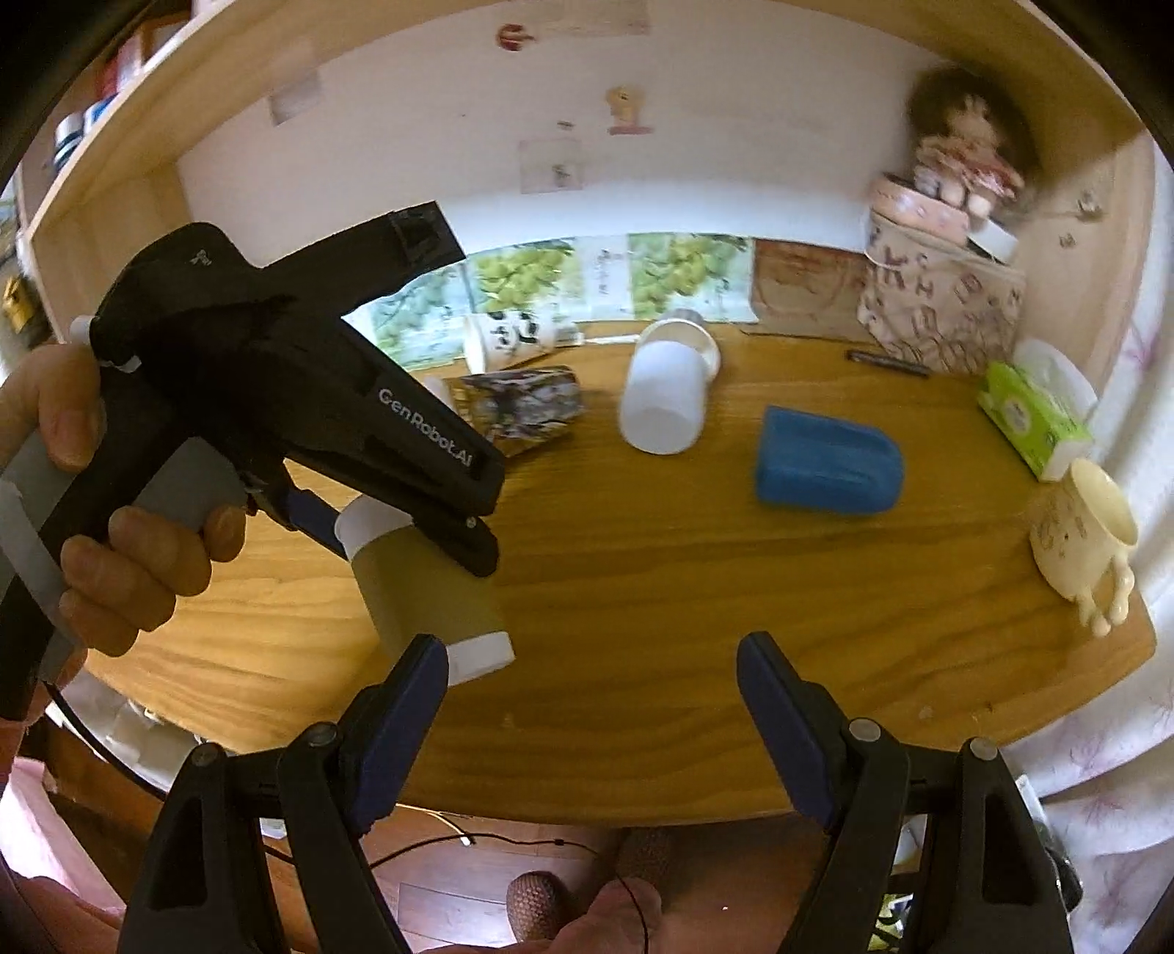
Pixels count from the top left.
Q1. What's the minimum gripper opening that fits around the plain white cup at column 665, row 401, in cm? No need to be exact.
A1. roughly 6 cm

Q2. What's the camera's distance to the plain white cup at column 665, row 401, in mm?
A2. Roughly 310 mm.

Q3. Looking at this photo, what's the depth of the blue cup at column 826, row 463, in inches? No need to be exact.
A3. Depth: 10 in.

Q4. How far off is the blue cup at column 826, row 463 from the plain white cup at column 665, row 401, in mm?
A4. Best guess: 119 mm.

